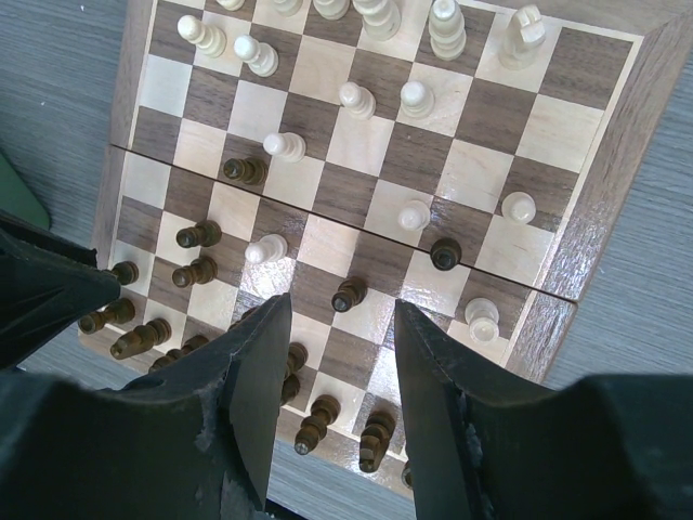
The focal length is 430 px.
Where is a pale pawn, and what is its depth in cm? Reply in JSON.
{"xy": [208, 37], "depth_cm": 21.9}
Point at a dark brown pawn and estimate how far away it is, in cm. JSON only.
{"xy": [119, 311], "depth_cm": 27.1}
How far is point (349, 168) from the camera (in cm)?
22.5
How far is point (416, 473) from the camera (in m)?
0.103
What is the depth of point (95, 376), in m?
0.330
